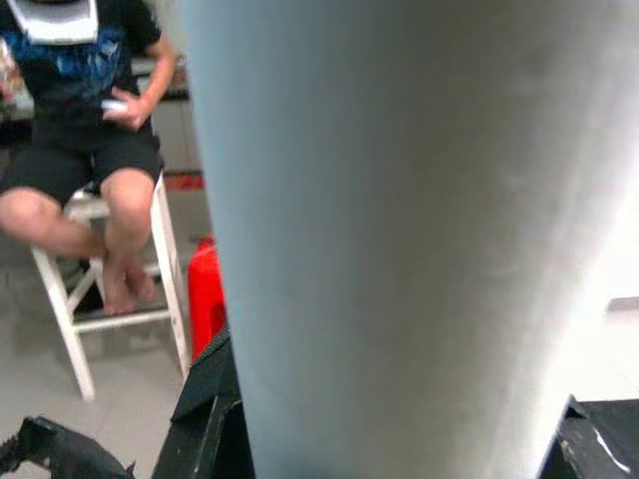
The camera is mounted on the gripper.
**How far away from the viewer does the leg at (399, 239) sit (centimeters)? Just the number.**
4.1

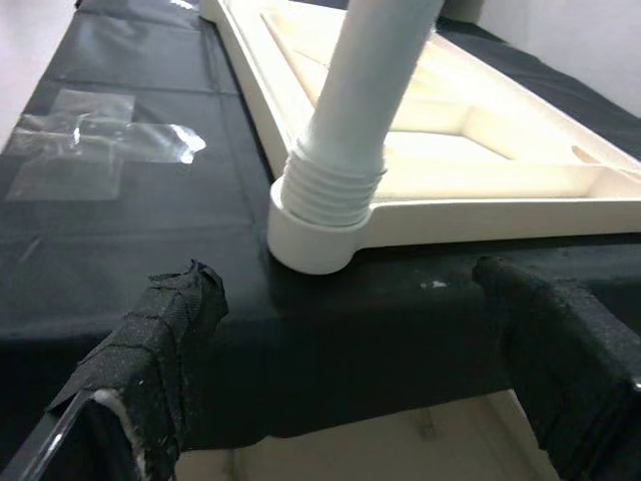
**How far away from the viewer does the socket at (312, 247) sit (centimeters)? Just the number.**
21.8

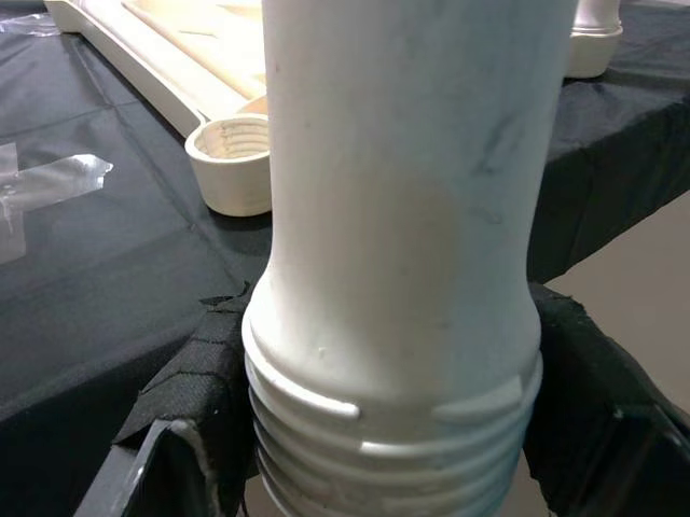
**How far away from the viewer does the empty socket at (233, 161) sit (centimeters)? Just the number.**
22.5

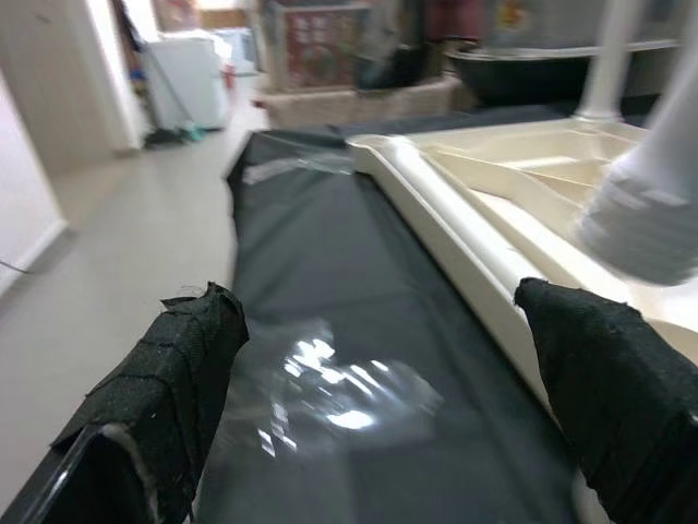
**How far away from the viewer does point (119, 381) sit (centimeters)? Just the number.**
6.6

